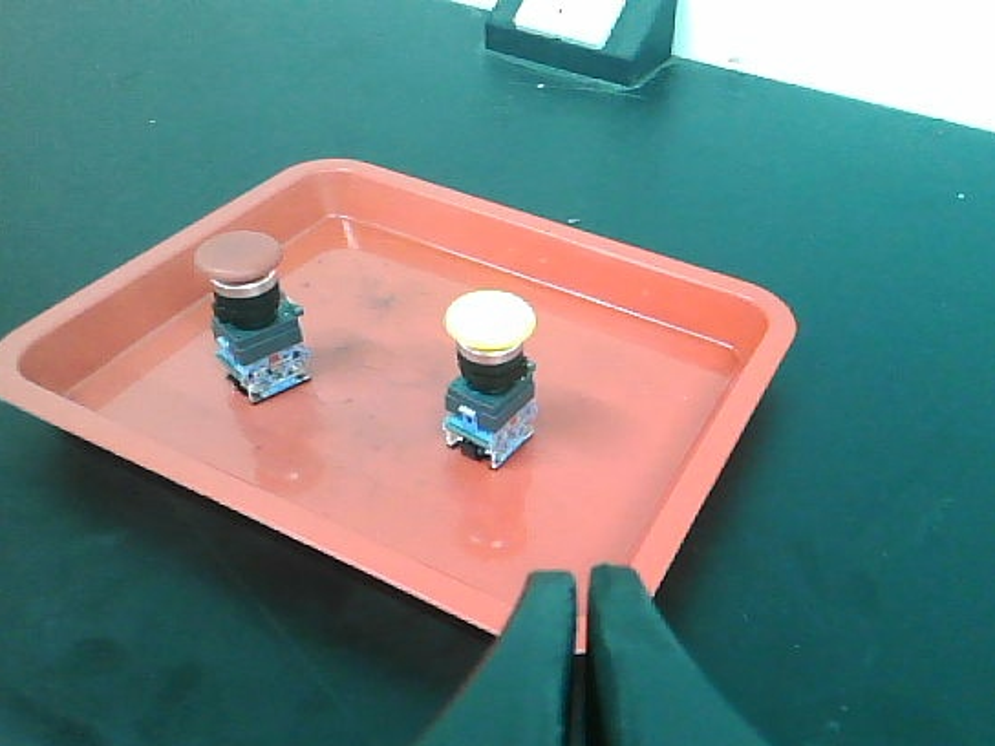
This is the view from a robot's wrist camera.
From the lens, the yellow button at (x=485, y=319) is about 389 mm away.
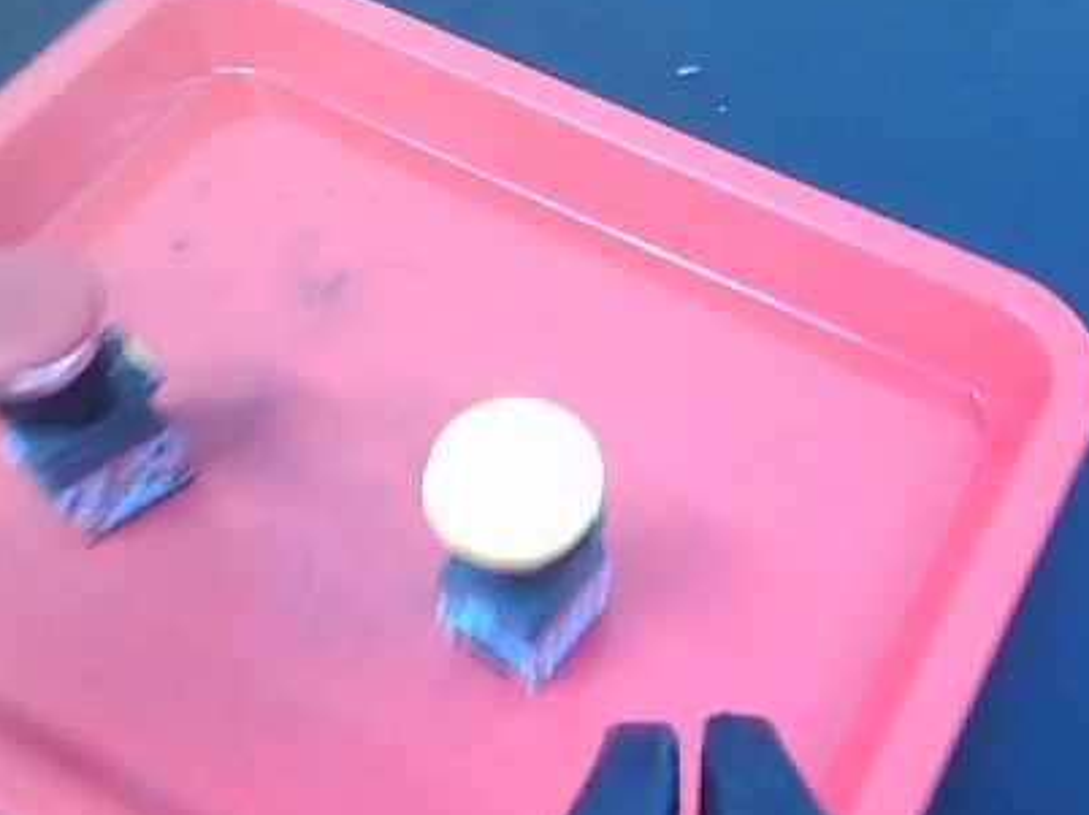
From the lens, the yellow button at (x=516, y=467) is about 293 mm away.
